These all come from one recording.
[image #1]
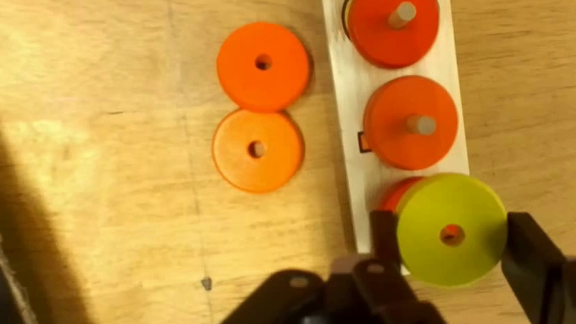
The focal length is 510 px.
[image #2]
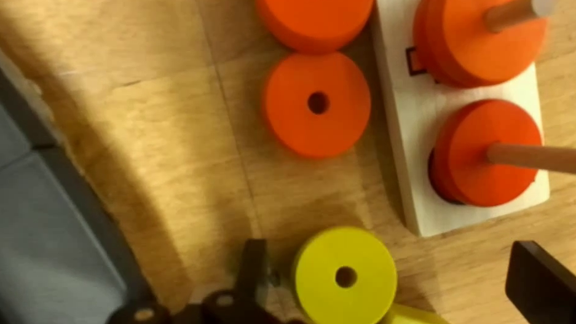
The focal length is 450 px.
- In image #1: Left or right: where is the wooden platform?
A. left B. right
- A. left
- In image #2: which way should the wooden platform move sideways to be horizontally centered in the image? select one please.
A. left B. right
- A. left
